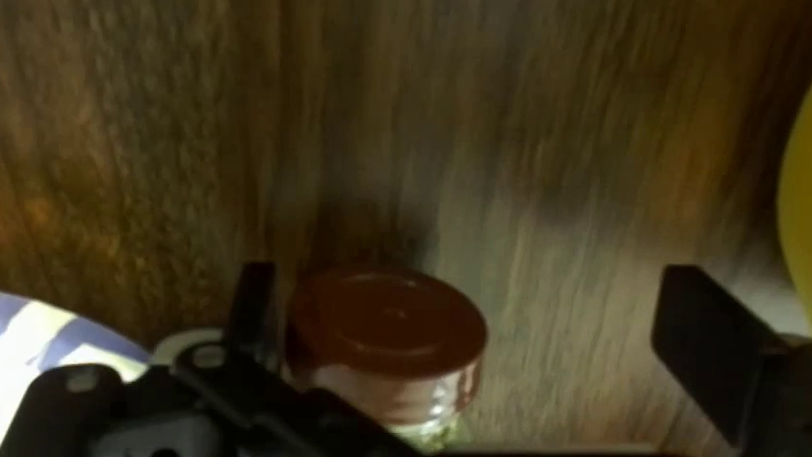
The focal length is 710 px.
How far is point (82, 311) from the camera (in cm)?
17.1
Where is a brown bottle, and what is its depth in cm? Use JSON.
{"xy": [385, 320], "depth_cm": 15.1}
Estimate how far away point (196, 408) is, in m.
0.110
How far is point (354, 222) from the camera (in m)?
0.170
